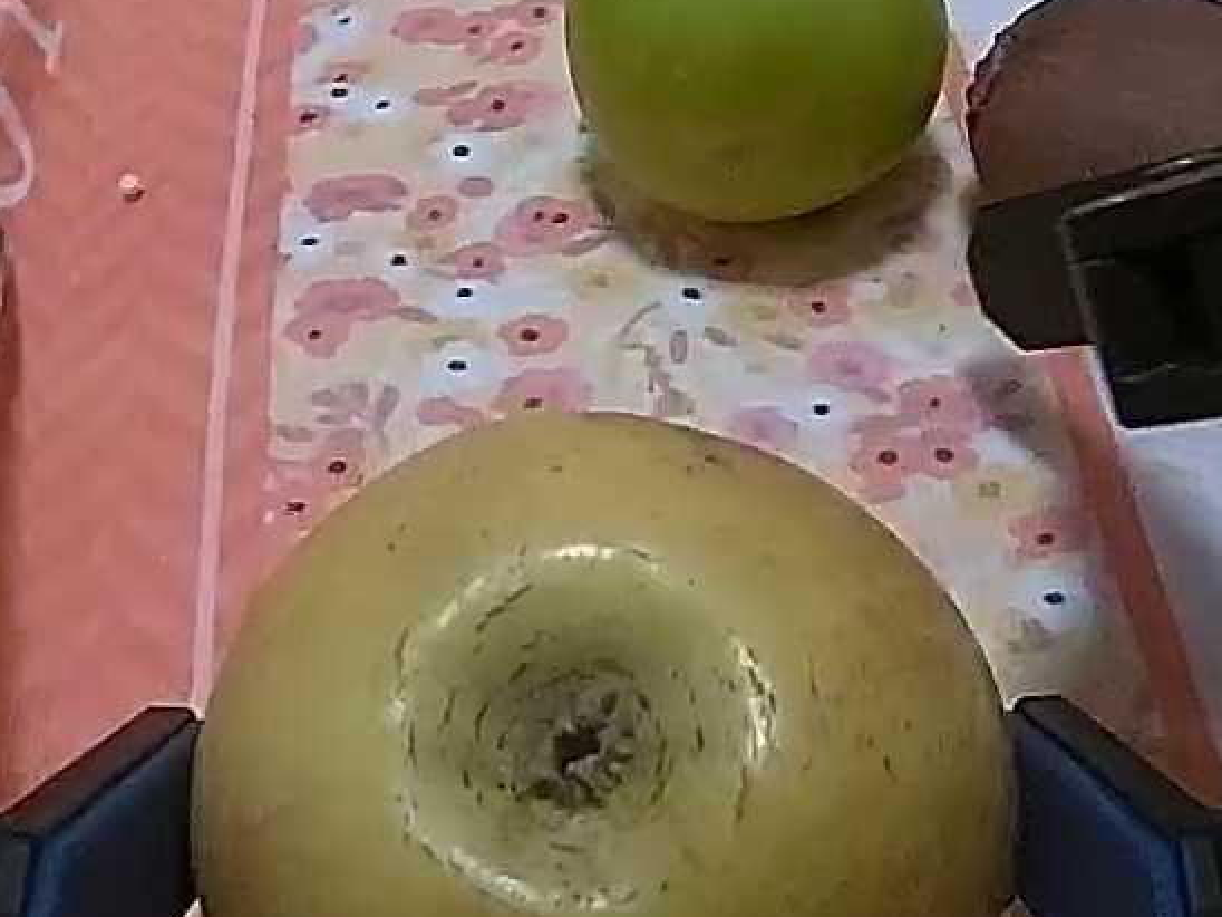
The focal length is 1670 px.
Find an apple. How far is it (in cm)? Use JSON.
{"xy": [603, 784], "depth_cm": 11.6}
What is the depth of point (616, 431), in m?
0.135
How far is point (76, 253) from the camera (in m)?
0.239
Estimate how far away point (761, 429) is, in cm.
21.3
